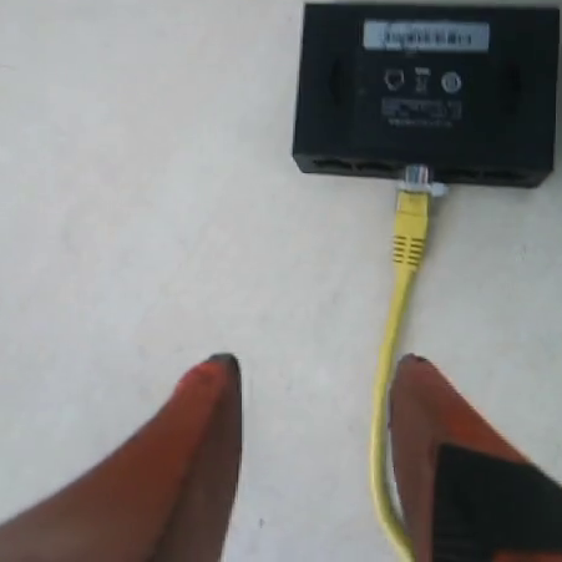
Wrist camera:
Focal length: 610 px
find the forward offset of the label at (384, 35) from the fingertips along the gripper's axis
11.0 cm forward.
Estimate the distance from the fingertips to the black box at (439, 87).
The fingertips are 11.7 cm from the black box at (439, 87).
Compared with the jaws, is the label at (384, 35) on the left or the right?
For the label at (384, 35), it's right.
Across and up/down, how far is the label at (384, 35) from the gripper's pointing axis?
To line the gripper up with the label at (384, 35) in its own frame, it should move 2.1 cm right and 6.2 cm up.
